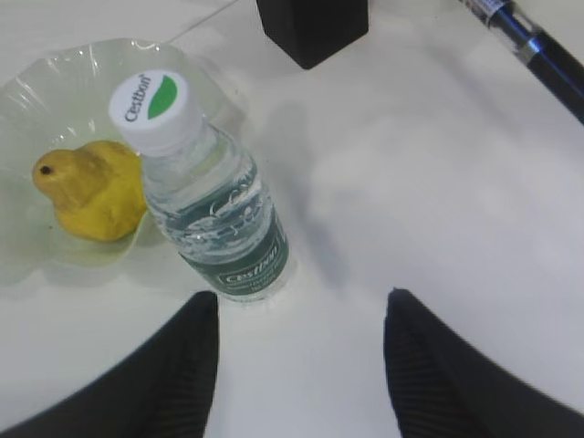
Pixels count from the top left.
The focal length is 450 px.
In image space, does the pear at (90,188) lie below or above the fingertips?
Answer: In the image, the pear at (90,188) is above the fingertips.
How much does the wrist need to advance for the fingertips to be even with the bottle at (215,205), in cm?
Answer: 9.2 centimeters ahead.
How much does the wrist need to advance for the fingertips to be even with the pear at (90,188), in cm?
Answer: 18.4 centimeters ahead.
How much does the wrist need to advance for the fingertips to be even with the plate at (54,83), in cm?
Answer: 30.1 centimeters ahead.
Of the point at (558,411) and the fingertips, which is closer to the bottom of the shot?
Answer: The point at (558,411) is nearer the bottom of the shot than the fingertips.
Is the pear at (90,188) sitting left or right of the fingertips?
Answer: Going by the photo, left.
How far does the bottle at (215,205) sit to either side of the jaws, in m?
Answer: Just about 0.038 meters to the left.
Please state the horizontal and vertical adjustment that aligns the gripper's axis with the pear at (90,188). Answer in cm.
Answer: The sideways and vertical offset from the gripper's axis to the pear at (90,188) is 13.9 centimeters to the left and 2.6 centimeters down.
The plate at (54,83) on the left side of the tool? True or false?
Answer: true
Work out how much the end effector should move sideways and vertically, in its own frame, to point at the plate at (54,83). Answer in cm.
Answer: It's 21.1 centimeters to the left and 3.0 centimeters up.
